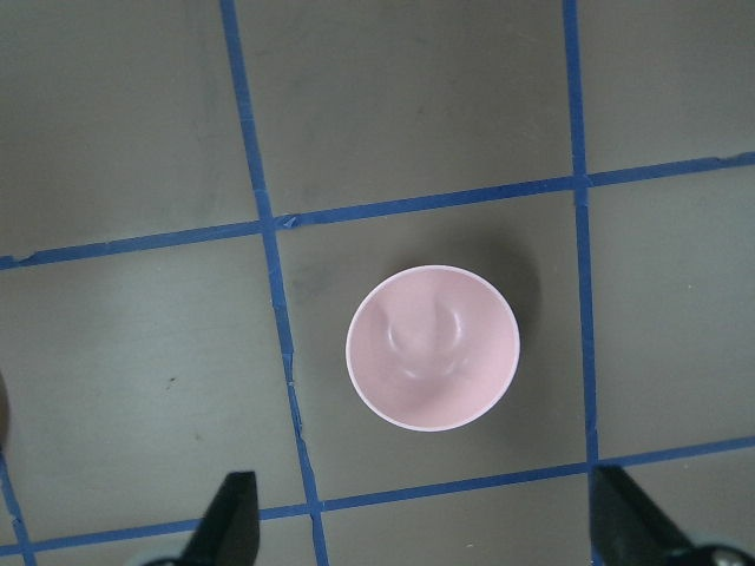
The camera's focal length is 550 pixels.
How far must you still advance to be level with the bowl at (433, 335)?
Approx. 27 centimetres
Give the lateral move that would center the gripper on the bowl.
Right 3 centimetres
